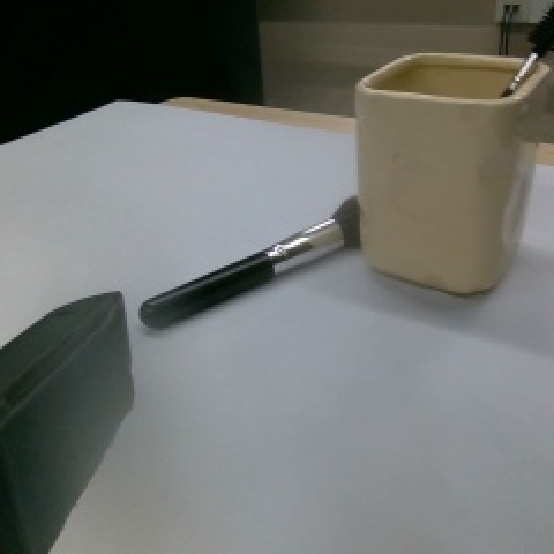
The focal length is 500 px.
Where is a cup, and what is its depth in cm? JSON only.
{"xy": [446, 141], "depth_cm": 22.6}
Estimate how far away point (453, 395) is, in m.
0.222
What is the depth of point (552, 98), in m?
1.385
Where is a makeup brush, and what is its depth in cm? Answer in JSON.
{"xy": [171, 305], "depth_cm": 27.2}
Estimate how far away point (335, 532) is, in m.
0.177
